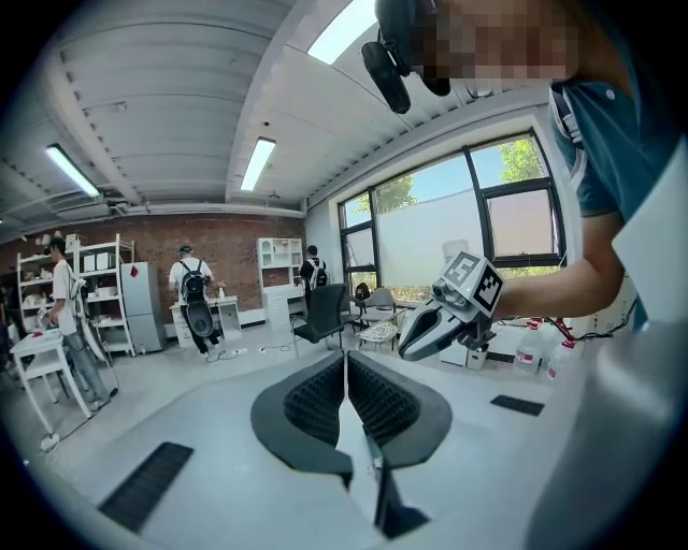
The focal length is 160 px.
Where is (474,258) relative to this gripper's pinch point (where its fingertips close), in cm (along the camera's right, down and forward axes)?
(17.3, -7.5, 7.8)

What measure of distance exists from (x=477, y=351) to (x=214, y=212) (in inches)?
176.96

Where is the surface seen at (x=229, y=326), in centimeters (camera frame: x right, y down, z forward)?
(-212.6, 97.8, 258.2)

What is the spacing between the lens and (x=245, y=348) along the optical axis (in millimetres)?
2135

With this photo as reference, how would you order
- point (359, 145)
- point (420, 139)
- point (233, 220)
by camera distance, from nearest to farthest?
point (420, 139) < point (359, 145) < point (233, 220)

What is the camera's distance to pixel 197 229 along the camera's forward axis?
8.057 feet

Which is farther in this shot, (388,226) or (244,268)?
(244,268)

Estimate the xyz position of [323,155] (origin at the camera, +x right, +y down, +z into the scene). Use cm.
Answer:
(-30.5, -177.1, 208.8)

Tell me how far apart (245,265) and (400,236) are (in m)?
3.066

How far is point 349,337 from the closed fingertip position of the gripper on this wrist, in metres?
2.557

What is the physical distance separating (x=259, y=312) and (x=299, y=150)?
10.271 feet

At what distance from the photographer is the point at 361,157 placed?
7.285 feet

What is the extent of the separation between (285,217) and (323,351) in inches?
121.98

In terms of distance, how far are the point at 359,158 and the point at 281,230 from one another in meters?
2.330

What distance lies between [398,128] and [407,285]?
7.299 feet

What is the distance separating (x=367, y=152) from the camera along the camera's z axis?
2090mm

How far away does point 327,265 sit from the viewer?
344.4 centimetres

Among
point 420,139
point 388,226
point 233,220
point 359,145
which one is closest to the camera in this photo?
point 420,139

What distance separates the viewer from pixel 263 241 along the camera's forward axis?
3135 mm

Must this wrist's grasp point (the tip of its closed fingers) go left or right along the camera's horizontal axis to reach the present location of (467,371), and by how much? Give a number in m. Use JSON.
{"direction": "right", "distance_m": 1.251}

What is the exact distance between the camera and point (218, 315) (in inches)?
99.98

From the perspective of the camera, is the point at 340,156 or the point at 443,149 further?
the point at 340,156

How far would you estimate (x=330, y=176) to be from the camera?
2749mm

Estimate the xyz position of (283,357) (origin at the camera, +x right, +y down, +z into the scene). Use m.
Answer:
(-0.799, 1.110, 1.938)

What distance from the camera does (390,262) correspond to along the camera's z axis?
2645 mm

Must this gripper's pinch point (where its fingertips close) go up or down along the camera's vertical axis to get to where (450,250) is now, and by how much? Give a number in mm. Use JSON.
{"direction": "up", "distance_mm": 283}
